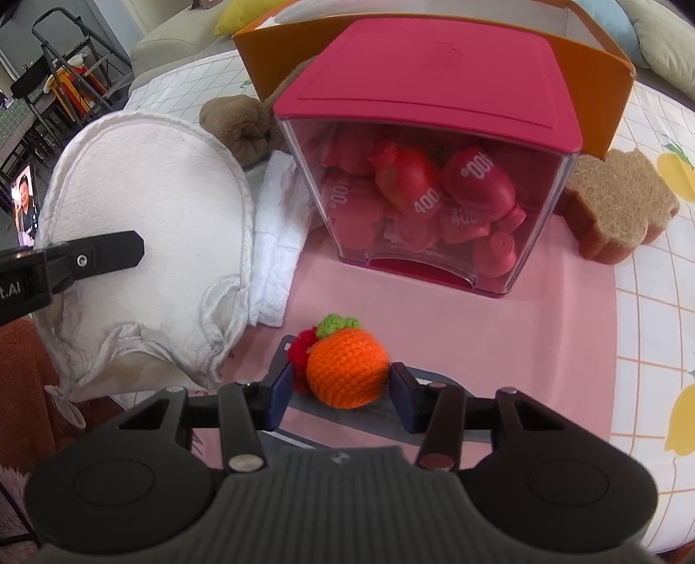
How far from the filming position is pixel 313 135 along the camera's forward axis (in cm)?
12.3

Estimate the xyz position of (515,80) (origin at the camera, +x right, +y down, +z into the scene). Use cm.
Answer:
(6.9, -8.6, 9.7)

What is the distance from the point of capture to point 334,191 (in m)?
0.156

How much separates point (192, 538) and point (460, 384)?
156 mm

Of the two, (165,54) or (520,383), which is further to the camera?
(165,54)

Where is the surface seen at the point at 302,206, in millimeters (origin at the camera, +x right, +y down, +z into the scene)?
(-24, -52, 191)

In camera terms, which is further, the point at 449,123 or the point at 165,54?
the point at 165,54

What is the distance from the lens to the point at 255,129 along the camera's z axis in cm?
18.5

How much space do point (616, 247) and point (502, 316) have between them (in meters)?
0.094

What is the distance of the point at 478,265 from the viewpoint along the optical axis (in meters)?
0.162

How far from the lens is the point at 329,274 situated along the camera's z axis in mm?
211

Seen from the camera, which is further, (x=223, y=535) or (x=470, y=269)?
(x=470, y=269)

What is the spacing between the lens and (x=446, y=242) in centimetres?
15.7

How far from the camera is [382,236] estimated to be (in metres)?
0.174

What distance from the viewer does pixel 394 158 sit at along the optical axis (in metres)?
0.127

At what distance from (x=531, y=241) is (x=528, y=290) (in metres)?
0.057

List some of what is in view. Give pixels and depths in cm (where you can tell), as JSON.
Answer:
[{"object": "crimson lid", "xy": [430, 78], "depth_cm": 10.4}, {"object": "crocheted orange fruit", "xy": [345, 369], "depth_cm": 14.6}, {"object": "pink mat", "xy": [543, 304], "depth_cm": 17.1}, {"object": "brown fibre sponge", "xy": [617, 204]}]

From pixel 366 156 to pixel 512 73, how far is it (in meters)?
0.076
